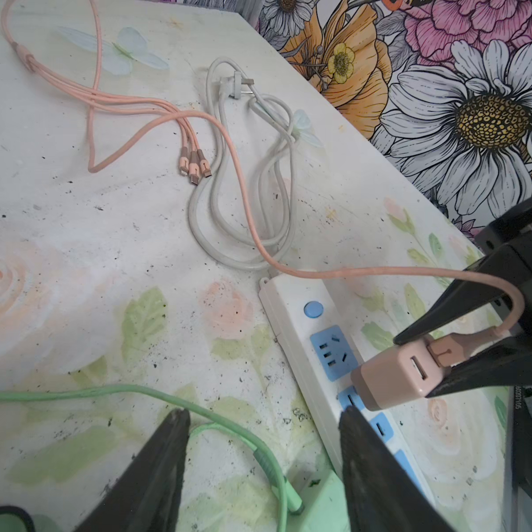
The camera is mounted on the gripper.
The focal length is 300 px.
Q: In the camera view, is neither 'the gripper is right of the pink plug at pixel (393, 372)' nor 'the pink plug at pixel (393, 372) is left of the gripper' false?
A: no
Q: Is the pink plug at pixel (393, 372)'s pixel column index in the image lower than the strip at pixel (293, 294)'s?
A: no
